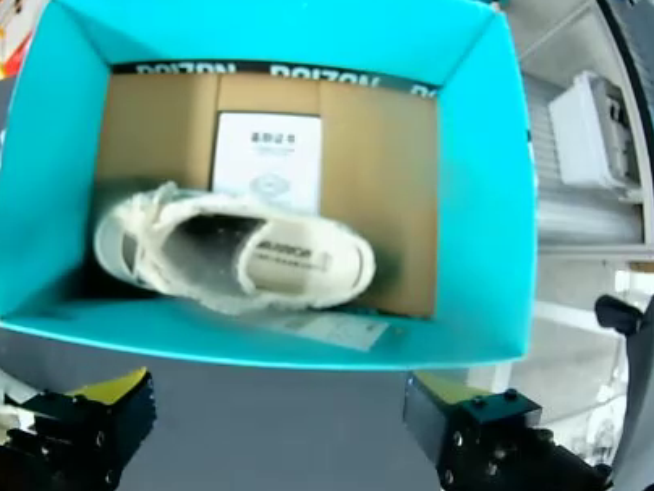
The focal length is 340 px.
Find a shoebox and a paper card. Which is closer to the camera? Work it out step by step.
Shoebox: pixel (23, 117), depth ~ 20.3 cm
Paper card: pixel (267, 157), depth ~ 34.5 cm
Depths: 20.3 < 34.5
Answer: shoebox
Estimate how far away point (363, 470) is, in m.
0.35
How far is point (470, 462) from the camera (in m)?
0.07
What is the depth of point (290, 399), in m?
0.35
